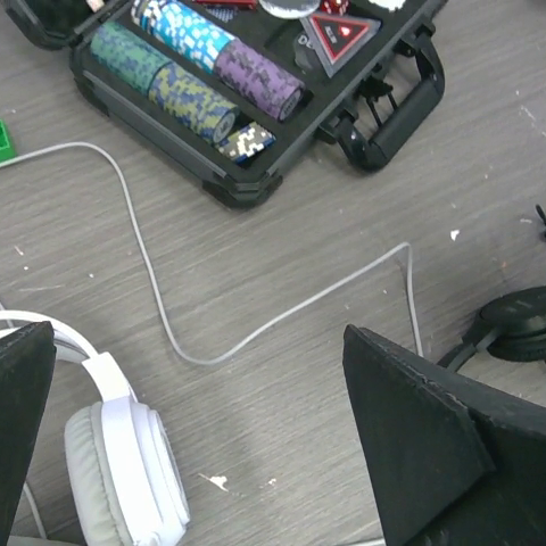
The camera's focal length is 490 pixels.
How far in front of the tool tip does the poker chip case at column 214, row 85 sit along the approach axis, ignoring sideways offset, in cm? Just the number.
29.6

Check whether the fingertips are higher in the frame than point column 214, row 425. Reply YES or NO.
YES

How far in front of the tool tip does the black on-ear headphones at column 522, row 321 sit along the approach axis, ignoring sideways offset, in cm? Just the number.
10.8

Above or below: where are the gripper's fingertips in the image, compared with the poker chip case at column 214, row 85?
below

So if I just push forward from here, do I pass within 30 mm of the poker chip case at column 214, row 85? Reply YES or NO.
NO

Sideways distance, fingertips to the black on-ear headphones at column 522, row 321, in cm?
21.9 to the right

